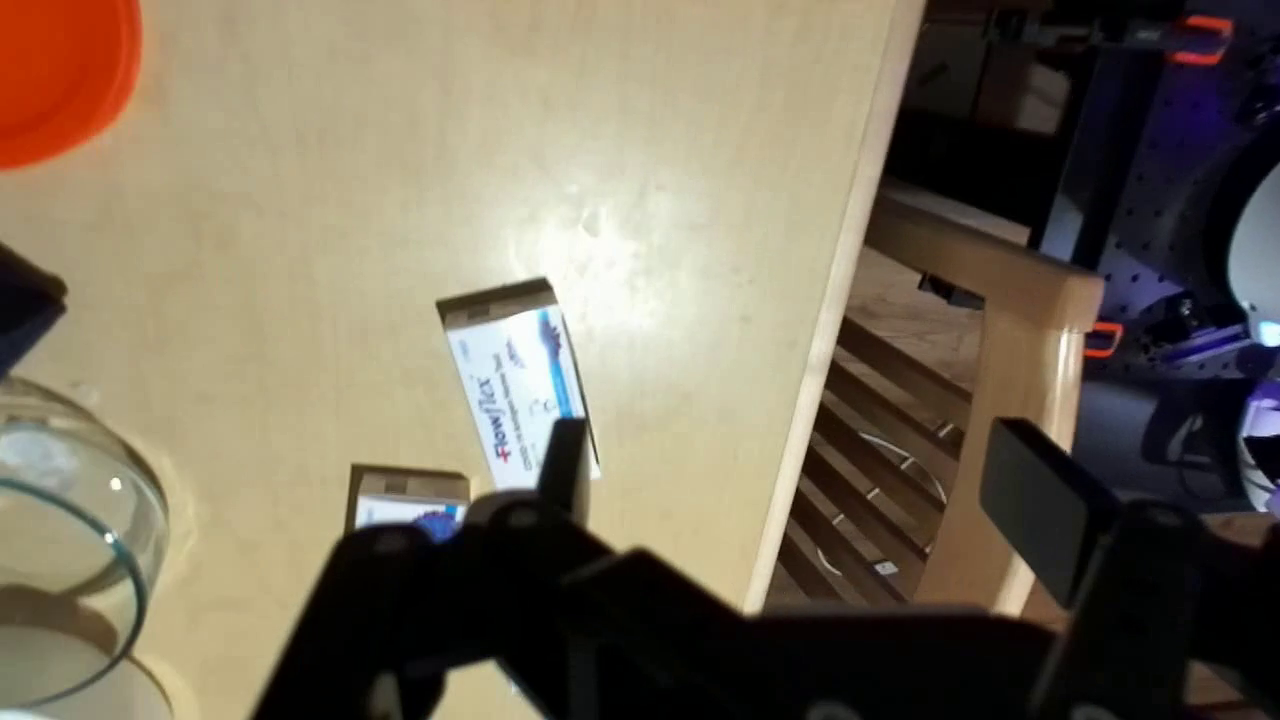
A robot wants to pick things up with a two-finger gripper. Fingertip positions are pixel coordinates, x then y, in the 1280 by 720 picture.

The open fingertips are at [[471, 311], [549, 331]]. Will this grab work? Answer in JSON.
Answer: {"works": false, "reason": "too_narrow"}

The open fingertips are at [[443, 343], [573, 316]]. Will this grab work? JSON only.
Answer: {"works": true}

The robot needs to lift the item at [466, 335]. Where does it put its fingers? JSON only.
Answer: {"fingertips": [[454, 398], [589, 362]]}

